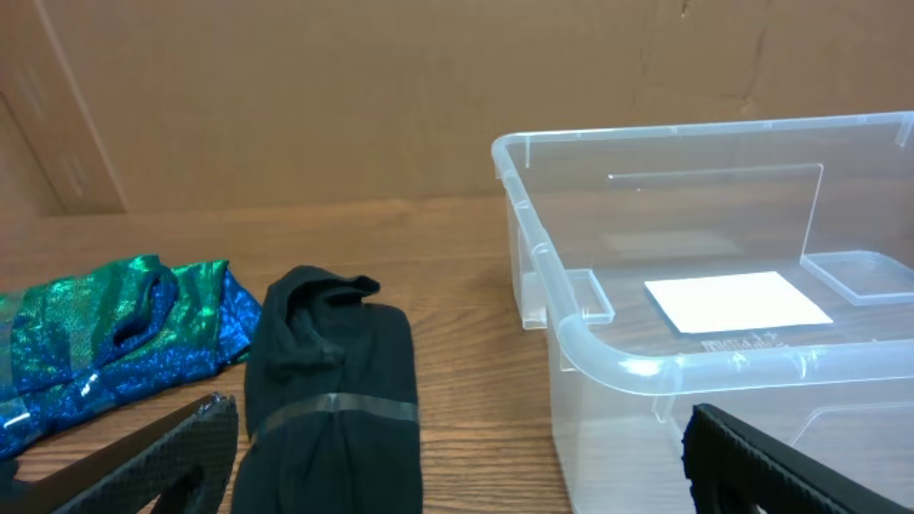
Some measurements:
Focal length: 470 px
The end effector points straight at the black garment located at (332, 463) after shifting 0.07 metres left and 0.14 metres down.
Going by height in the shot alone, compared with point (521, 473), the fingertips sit higher.
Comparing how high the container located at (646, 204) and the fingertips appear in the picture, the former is higher.
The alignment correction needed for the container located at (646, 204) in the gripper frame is 0.16 metres right and 0.06 metres down.
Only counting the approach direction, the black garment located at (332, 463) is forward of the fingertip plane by 0.10 metres.
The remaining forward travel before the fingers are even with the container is 0.31 metres.
